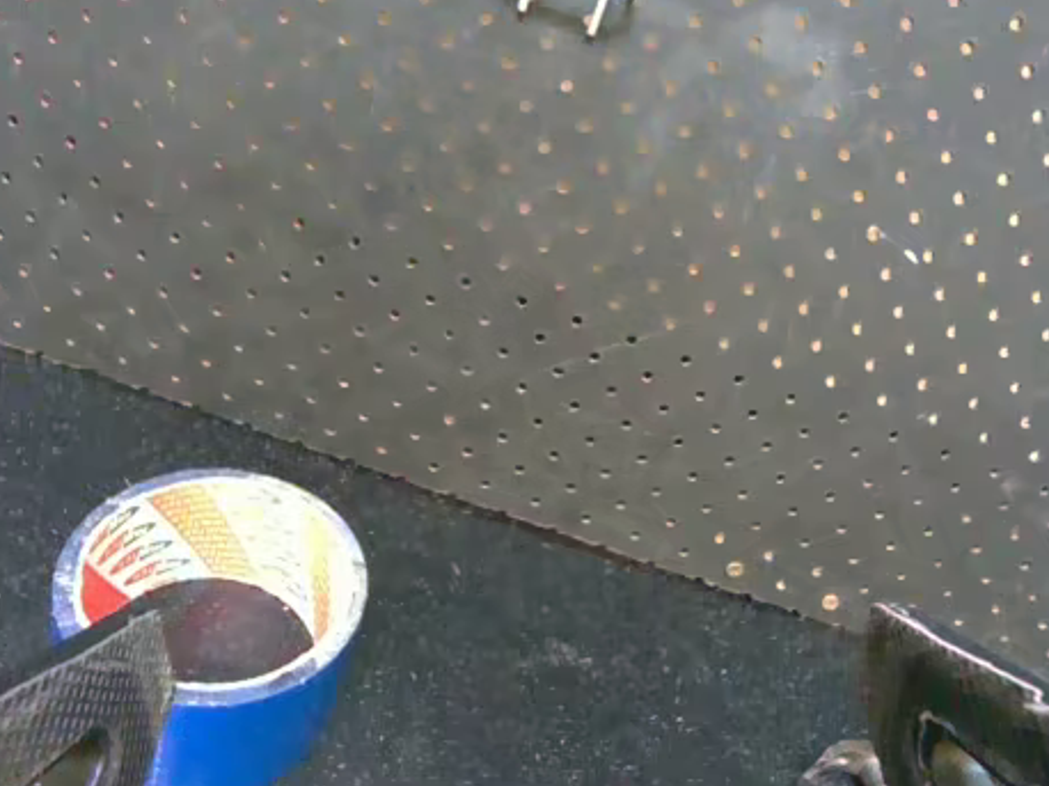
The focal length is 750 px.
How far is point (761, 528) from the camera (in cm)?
35.8
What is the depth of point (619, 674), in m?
0.306
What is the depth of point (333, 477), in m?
0.351
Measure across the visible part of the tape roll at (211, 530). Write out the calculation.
Real size ≈ 9.7 cm
Edge pixels: (143, 485), (303, 752)
Apparent size = √((303 − 143)² + (752 − 485)²) = 311 px
